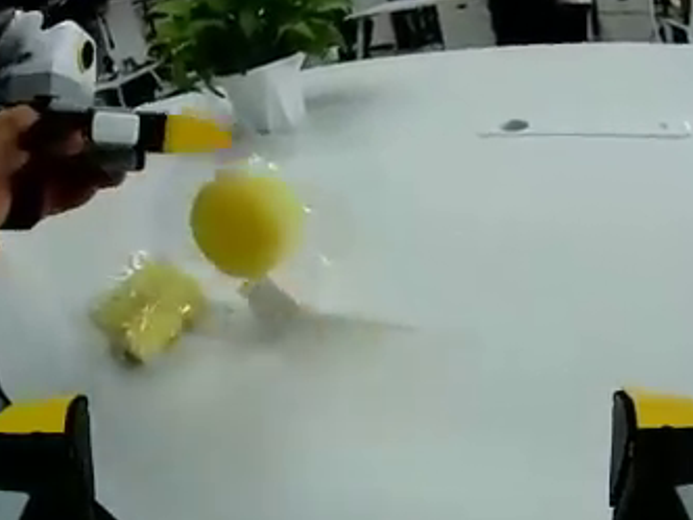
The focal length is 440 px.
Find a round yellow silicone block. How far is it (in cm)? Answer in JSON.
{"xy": [247, 222], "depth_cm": 28.9}
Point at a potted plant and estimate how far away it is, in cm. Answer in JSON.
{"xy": [245, 32], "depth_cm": 68.9}
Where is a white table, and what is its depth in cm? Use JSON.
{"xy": [620, 257], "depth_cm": 30.1}
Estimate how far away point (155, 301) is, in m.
0.34
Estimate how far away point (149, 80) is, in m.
5.16
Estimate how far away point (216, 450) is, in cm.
24.3
